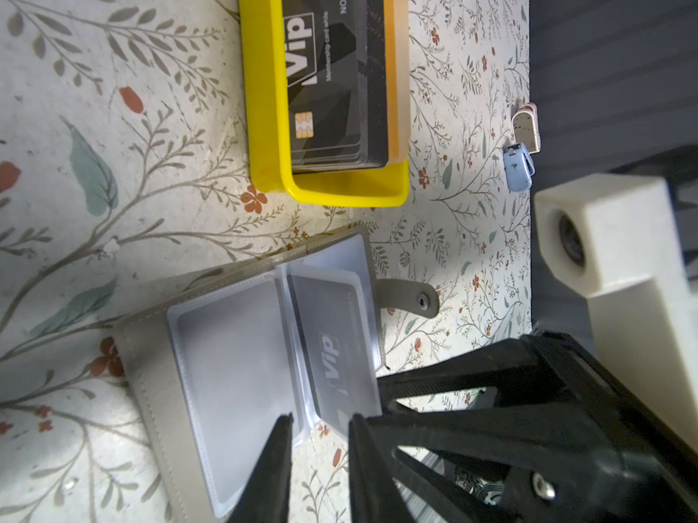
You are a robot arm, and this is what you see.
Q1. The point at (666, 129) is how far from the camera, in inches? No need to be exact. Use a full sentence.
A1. The distance between the lens and the point at (666, 129) is 19 in.

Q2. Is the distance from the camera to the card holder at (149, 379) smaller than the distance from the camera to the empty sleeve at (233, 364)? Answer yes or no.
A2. yes

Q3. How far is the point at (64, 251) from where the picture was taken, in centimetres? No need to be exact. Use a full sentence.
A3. From where the picture was taken, the point at (64, 251) is about 10 cm away.

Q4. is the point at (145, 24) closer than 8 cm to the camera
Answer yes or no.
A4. no

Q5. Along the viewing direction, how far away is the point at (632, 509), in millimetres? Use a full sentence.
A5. From where the picture was taken, the point at (632, 509) is about 99 mm away.

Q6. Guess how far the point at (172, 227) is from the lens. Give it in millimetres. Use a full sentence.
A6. The range from the camera to the point at (172, 227) is 123 mm.

